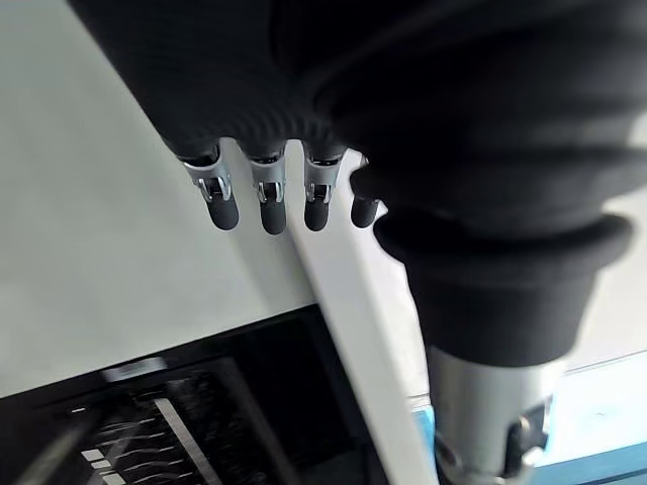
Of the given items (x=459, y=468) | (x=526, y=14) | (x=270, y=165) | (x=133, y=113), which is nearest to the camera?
(x=526, y=14)

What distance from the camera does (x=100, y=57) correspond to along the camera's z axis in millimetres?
167

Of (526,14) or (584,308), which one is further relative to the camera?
(584,308)

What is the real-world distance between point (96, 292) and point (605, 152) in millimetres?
293

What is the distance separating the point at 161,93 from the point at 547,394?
111 millimetres

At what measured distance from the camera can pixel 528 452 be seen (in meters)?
0.074

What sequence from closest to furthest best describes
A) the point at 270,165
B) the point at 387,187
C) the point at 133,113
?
the point at 387,187, the point at 270,165, the point at 133,113

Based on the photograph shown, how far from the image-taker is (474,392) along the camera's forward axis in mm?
68

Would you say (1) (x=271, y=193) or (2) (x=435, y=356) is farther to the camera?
(1) (x=271, y=193)

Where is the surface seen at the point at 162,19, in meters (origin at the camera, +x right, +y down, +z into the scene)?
(-0.029, -0.040, 0.052)

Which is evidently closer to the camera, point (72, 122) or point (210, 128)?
point (210, 128)

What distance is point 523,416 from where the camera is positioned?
69 millimetres

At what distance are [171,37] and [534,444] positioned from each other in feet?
0.381

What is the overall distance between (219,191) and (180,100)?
0.081 m

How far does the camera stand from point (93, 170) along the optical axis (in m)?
0.194

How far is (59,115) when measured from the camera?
18.2 centimetres

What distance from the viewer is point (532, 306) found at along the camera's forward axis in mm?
55

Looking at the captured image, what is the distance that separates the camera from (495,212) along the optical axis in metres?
0.050

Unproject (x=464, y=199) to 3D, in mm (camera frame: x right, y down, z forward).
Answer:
(22, -9, 51)

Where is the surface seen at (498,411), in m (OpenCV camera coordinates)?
(0.038, 0.035, 0.069)

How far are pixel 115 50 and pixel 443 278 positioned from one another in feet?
0.260

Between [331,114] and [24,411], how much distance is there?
1.387 feet

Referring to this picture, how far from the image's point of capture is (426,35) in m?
0.045
